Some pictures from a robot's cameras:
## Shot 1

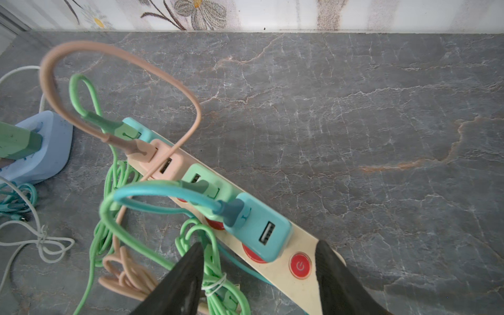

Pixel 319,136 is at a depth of 200 mm.
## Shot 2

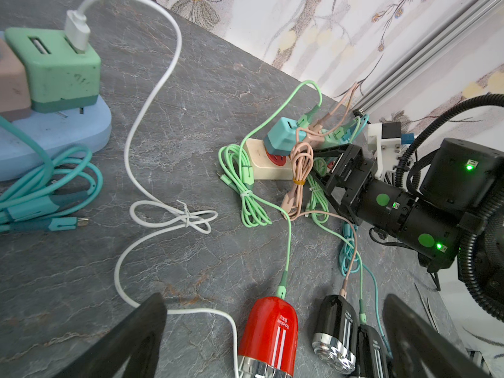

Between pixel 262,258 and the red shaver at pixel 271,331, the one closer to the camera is the red shaver at pixel 271,331.
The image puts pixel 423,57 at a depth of 555 mm.
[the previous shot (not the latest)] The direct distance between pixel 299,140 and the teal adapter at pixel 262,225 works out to 120 mm.
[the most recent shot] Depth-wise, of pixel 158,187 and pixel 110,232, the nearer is pixel 110,232.
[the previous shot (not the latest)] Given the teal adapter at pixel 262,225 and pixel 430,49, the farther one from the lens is pixel 430,49.
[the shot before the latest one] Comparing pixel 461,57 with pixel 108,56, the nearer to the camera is pixel 461,57.
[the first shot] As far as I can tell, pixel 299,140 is 203 mm from the camera.
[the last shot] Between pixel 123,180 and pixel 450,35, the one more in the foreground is pixel 123,180.
